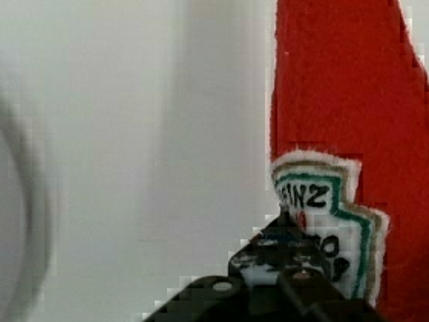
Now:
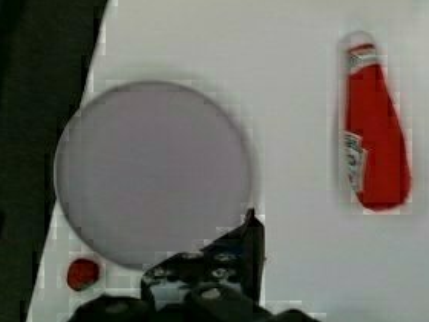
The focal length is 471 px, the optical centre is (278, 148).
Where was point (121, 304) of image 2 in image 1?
on the gripper
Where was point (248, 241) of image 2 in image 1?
on the gripper
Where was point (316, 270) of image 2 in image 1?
out of view
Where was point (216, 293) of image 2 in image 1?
on the gripper
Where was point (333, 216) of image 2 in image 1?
out of view
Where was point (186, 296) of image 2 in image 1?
on the gripper
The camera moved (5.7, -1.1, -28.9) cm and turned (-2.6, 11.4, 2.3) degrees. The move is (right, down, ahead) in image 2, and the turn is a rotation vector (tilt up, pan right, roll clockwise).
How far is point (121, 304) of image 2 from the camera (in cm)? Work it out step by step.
Match in image 1: it moves with the camera, so can't triangulate
Depth ≈ 9.5 cm
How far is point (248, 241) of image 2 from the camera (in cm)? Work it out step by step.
Match in image 1: it moves with the camera, so can't triangulate
Depth ≈ 13.3 cm
